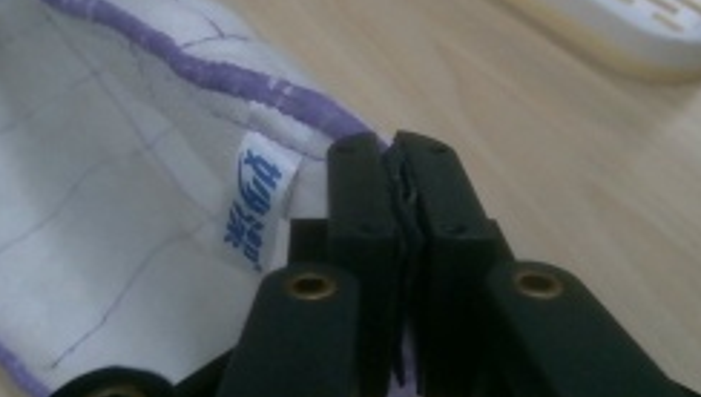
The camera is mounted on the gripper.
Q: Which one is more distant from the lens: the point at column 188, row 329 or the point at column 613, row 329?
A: the point at column 188, row 329
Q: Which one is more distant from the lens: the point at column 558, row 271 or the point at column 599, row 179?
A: the point at column 599, row 179
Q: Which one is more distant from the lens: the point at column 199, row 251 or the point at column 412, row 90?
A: the point at column 412, row 90
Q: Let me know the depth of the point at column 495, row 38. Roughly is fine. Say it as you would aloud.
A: two hundred sixty-six millimetres
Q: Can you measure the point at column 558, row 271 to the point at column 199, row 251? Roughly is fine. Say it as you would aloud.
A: one hundred fifty-three millimetres
